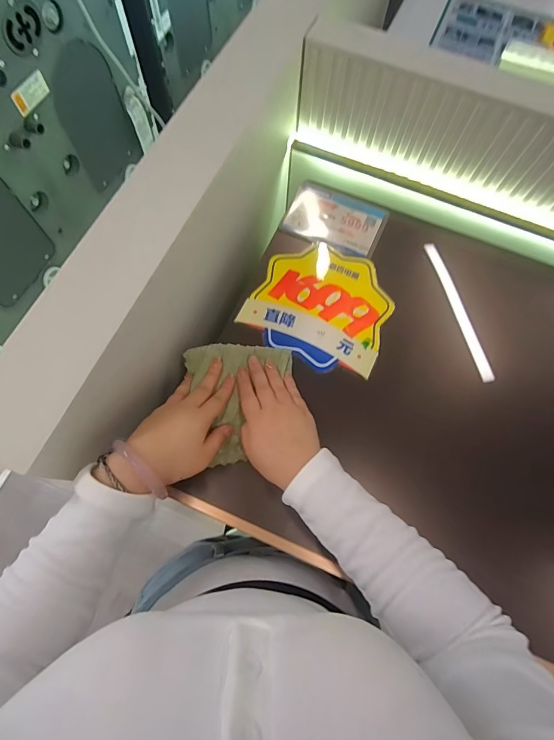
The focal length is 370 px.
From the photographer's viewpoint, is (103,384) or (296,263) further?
(296,263)

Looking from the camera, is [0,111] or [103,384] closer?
[103,384]

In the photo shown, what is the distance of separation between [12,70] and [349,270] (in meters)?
0.545

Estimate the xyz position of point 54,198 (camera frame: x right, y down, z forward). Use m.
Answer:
(-0.395, -0.303, 0.648)

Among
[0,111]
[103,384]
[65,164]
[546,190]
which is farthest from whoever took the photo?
[65,164]

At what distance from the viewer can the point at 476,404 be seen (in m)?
2.418

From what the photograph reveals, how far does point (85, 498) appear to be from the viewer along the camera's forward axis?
346mm

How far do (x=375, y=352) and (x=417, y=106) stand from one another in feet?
1.249

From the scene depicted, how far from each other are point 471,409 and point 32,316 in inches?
103.35

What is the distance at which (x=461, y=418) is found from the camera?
2.501 metres

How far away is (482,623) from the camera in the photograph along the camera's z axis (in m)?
0.316

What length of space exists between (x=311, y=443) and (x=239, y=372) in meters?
0.144

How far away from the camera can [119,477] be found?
1.155 feet

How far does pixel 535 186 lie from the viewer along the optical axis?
0.580m

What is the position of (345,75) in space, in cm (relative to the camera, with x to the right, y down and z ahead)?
(10.4, -44.8, 55.7)

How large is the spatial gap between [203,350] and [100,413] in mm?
154

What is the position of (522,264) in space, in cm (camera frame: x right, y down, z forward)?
(161.5, -69.4, 241.4)

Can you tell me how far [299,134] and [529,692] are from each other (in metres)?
0.781

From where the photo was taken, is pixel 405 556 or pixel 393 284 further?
pixel 393 284

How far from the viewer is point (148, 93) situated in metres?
0.746

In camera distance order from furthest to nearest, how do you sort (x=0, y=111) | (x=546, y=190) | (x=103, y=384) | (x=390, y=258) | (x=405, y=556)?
(x=390, y=258) → (x=546, y=190) → (x=0, y=111) → (x=103, y=384) → (x=405, y=556)

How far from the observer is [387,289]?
2.212 metres

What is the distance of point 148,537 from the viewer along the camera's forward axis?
1254 mm
